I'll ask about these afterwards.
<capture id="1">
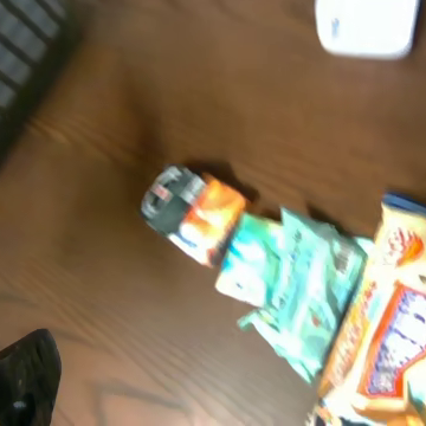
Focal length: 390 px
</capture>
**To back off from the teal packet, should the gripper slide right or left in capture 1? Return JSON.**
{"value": "left"}

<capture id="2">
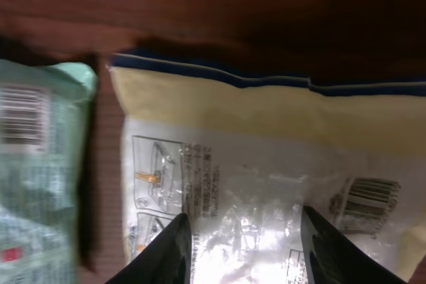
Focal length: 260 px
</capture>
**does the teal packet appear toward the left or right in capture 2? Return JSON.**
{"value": "left"}

